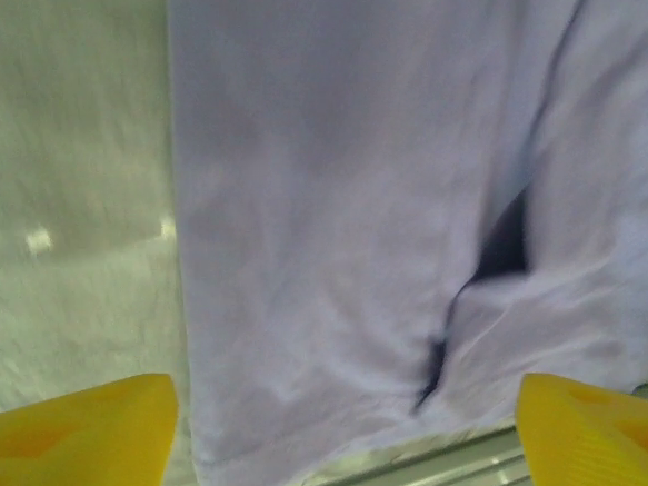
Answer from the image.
(1) what is distance of pixel <102, 307> to the camera
I need it in centimetres.
Solution: Around 13 cm
(2) What's the depth of pixel <376, 317> in this frame, in centimetres?
Solution: Around 16 cm
(3) How much distance lies between pixel <642, 66> and pixel <376, 317>, point to point, in centimetres?
Solution: Around 13 cm
(4) Pixel <642, 66> — depth, in centimetres?
Solution: Around 15 cm
